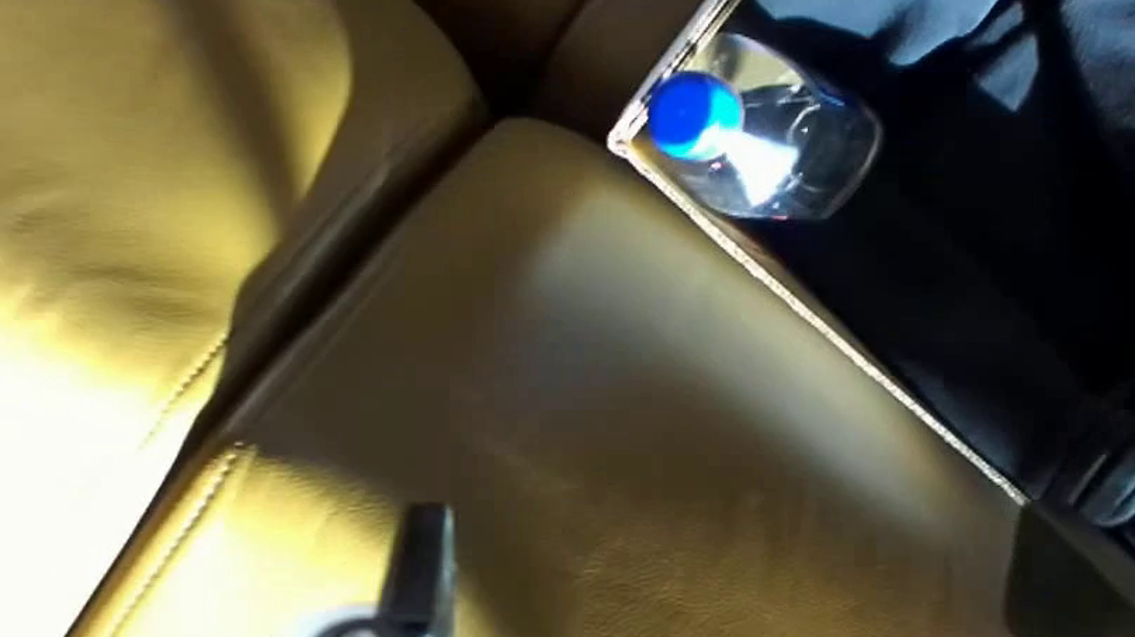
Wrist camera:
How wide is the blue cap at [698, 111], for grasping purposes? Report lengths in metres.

~0.036 m.

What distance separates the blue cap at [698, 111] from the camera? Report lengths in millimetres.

~385 mm.

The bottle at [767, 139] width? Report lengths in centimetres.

~7.0 cm.

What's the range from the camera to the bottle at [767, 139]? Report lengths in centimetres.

~41.8 cm.

